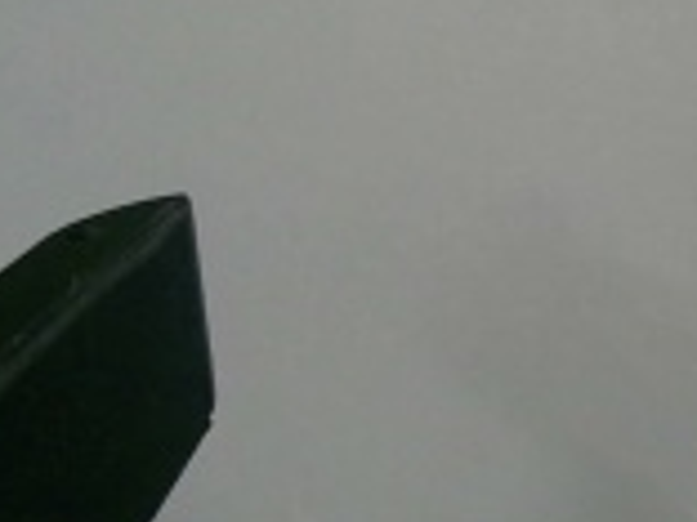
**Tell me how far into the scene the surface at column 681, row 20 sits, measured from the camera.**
9.4 in.

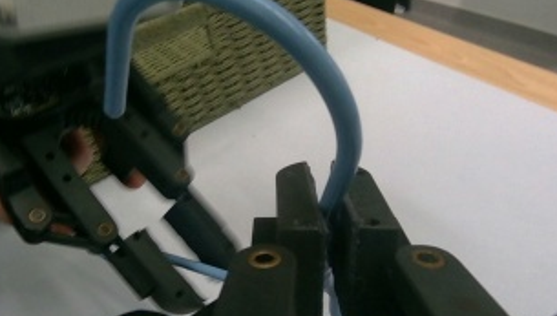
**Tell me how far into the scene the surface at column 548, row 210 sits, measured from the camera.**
12.2 in.

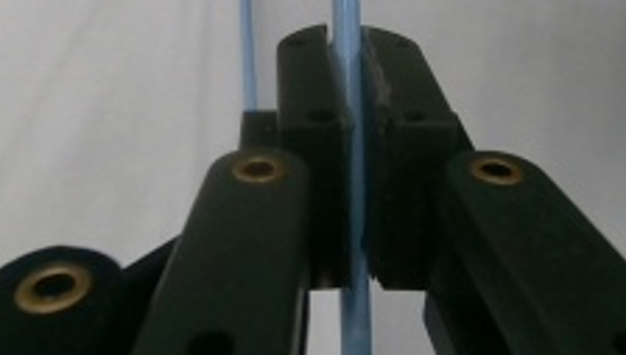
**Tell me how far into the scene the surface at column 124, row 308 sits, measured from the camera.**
2.5 in.

